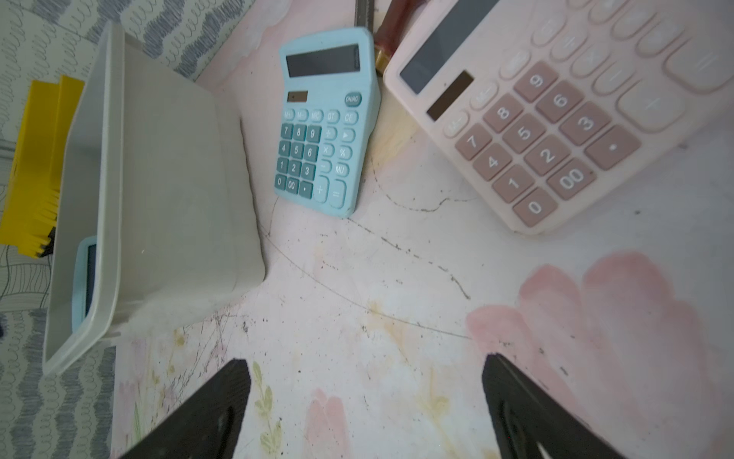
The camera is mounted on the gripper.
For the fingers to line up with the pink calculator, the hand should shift 106 millimeters to the right.
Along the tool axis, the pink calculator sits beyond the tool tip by 93 millimeters.
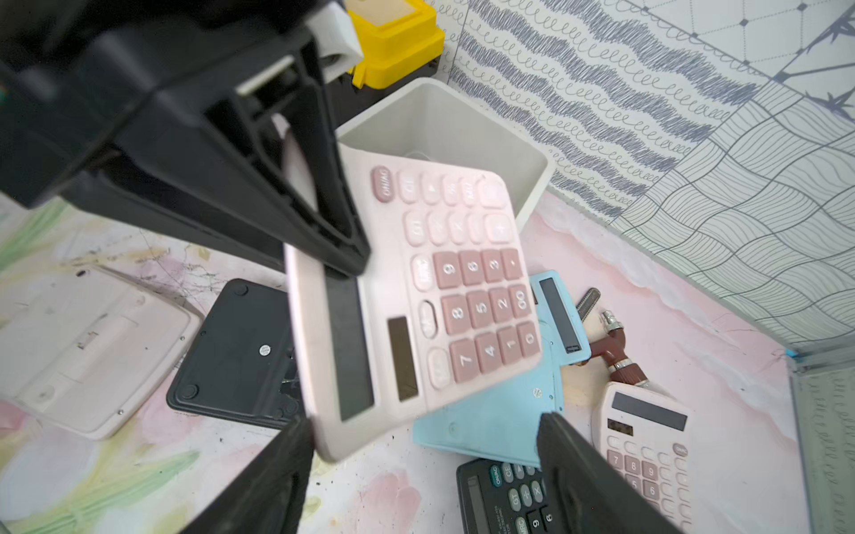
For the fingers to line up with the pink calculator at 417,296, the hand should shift 4 millimeters to the left.
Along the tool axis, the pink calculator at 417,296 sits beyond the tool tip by 55 millimeters.
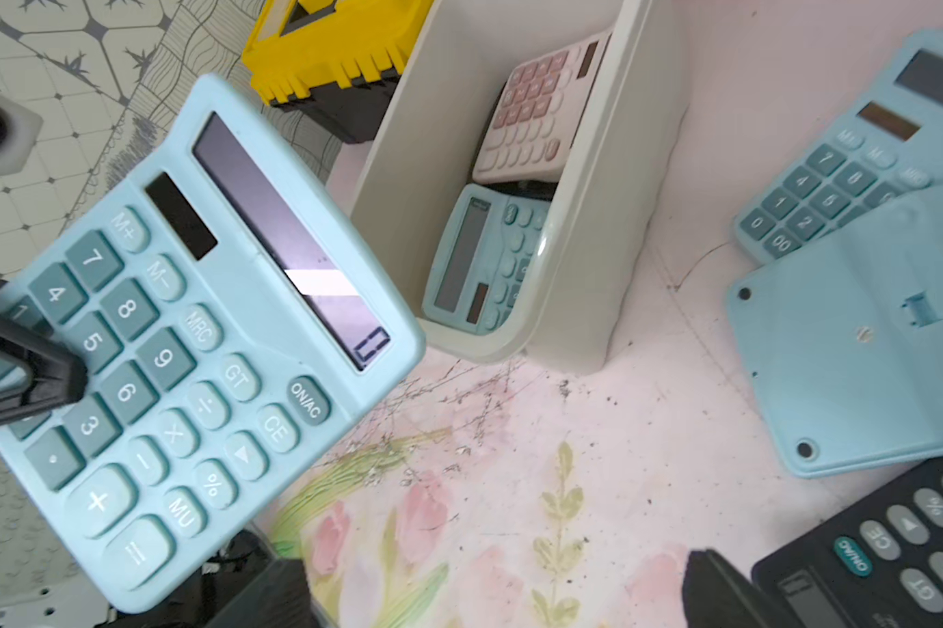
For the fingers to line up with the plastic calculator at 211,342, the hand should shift 97 millimeters to the left.
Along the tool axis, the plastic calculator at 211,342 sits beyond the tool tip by 75 millimeters.
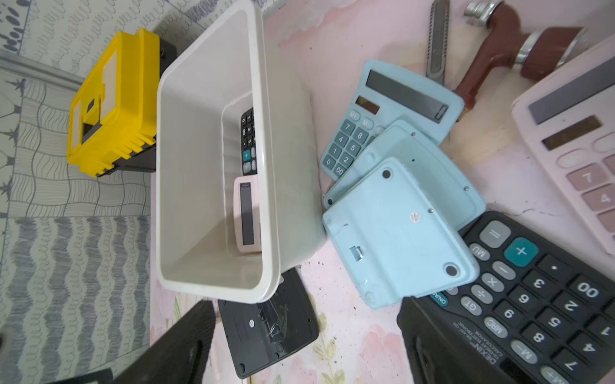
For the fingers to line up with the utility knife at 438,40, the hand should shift 149 millimeters to the right.
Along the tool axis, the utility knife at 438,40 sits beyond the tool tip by 227 millimeters.
